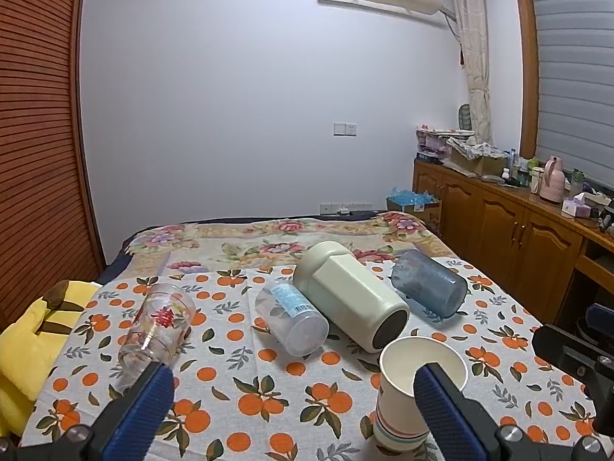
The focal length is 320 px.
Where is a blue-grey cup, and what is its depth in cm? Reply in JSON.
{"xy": [429, 286], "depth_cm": 41.1}
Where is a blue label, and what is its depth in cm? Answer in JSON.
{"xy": [291, 297], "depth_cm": 36.0}
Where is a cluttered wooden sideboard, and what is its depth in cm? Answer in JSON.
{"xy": [533, 234], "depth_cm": 126.5}
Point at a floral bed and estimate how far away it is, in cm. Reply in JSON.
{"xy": [277, 239], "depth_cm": 137.7}
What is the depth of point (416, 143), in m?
2.268
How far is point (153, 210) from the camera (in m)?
2.143
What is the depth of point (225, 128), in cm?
198.1
